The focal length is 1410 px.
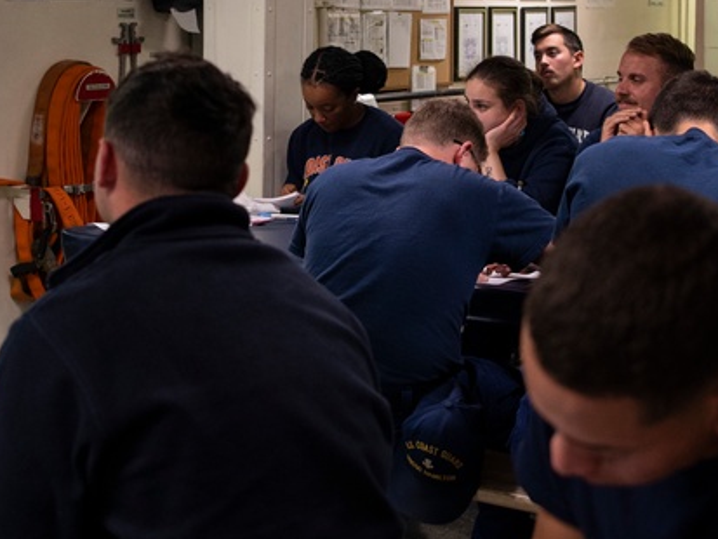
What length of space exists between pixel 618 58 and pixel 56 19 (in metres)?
5.27

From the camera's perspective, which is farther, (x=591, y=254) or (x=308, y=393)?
(x=308, y=393)

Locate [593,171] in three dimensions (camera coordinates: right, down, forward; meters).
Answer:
(0.57, -0.24, 3.38)

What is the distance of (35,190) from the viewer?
6230 mm

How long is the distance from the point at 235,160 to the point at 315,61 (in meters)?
3.17

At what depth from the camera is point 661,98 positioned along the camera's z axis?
353 centimetres

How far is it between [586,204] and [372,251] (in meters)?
0.58

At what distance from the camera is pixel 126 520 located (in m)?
1.64

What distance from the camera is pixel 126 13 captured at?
6578 mm

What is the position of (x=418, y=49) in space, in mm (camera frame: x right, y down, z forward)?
(350, -1299, 8289)

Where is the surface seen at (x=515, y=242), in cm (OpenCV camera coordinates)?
(37, -6, 332)

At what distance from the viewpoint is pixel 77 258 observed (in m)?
1.77

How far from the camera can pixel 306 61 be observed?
16.5ft

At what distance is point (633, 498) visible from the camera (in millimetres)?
1335

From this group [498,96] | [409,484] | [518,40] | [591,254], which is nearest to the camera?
[591,254]

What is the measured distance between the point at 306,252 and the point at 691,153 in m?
0.93

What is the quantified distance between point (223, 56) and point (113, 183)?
3.65 metres

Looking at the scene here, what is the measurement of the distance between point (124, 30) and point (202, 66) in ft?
15.9

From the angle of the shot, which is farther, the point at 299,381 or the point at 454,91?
the point at 454,91

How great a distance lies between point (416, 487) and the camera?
3186 millimetres

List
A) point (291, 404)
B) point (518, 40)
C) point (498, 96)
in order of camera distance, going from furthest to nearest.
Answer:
point (518, 40), point (498, 96), point (291, 404)

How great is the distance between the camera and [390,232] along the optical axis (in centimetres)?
310
